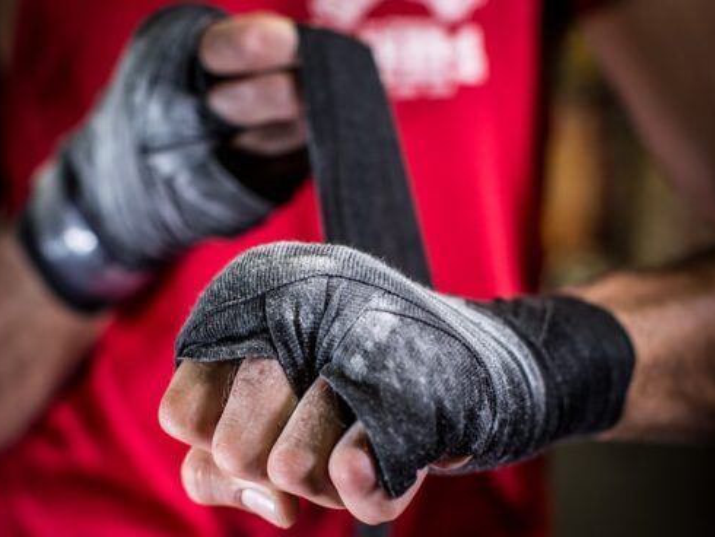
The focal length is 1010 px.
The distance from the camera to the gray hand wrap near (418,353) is 15.1 inches.
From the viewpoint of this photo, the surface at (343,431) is 13.8 inches away.
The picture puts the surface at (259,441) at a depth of 13.5 inches.
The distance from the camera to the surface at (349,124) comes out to 17.9 inches.
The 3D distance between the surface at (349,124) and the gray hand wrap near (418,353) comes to 4.8 inches.
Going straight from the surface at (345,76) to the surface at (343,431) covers 7.4 inches.
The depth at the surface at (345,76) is 18.5 inches.
